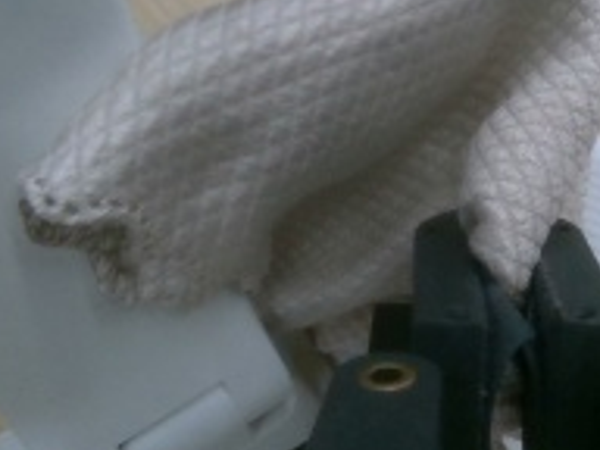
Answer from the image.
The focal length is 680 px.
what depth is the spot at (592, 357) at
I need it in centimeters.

6.7 cm

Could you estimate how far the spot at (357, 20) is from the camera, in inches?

3.1 in

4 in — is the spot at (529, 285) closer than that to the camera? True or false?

true

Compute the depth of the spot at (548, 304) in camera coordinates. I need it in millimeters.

73 mm

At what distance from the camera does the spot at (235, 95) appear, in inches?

3.1 in

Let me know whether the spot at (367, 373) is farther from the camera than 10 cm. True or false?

false

